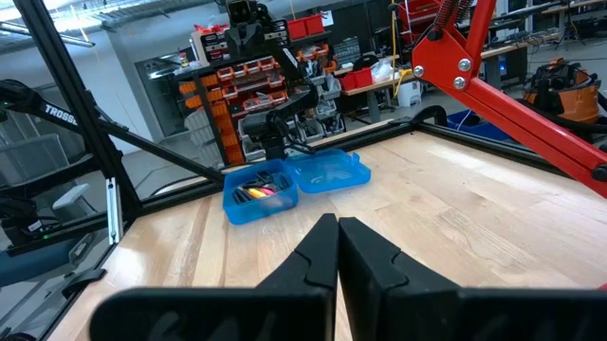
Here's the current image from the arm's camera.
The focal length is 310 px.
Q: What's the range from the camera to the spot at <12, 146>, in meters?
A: Roughly 1.813 meters from the viewpoint.
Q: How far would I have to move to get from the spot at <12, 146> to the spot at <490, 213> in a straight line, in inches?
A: Estimated: 96.1 inches.
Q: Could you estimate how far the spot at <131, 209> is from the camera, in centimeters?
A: It's 70.8 centimeters away.
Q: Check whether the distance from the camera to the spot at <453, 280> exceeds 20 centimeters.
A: yes
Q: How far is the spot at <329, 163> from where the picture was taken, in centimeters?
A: The depth is 71.1 centimeters.
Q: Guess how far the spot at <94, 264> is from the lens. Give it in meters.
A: 0.553 meters from the camera.
